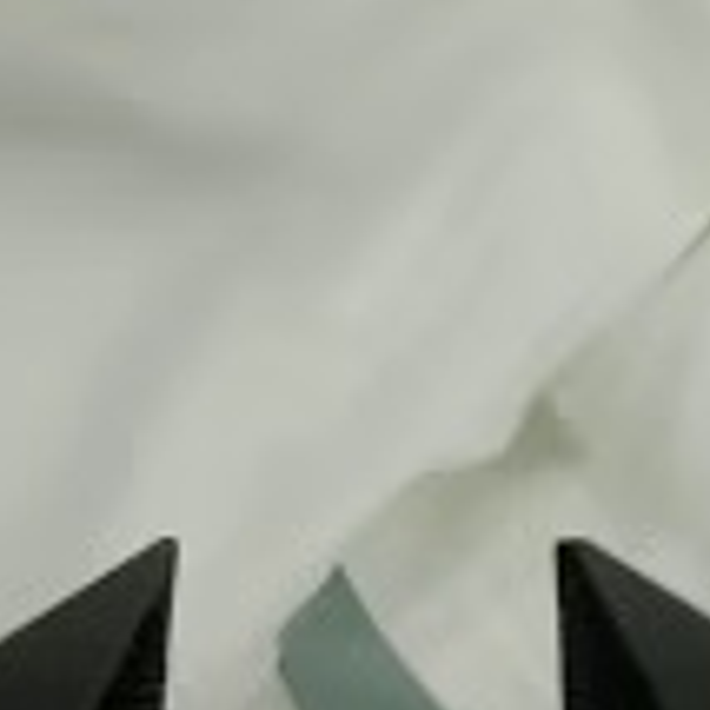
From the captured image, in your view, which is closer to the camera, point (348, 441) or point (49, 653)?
point (49, 653)

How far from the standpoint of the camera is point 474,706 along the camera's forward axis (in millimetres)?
335

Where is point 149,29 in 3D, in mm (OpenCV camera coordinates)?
(-46, -72, 335)

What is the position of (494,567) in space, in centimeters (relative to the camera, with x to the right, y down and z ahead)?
(3.0, 4.6, 33.5)

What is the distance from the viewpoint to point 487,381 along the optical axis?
0.328m

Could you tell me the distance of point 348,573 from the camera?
336mm

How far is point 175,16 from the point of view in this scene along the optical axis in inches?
13.18

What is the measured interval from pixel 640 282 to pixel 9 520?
146mm

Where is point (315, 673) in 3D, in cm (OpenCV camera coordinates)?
(-0.9, 7.0, 33.8)

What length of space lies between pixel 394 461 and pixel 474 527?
0.024 meters

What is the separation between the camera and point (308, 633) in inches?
13.29

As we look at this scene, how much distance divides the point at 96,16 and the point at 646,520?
164mm

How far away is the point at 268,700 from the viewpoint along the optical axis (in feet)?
1.105

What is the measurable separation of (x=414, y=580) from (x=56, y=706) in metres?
0.198

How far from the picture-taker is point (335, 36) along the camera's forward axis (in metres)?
0.333

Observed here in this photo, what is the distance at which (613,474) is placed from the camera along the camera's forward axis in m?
0.331

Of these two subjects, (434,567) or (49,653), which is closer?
(49,653)

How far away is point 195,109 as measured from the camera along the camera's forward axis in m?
0.333
